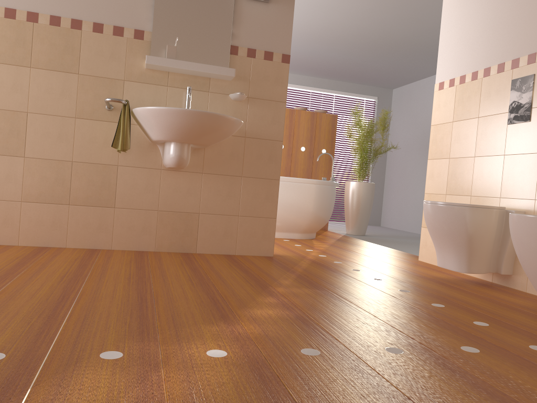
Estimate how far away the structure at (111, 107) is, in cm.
275.2
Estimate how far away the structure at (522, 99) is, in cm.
280.1
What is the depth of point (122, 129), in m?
2.724
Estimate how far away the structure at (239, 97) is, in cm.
306.7
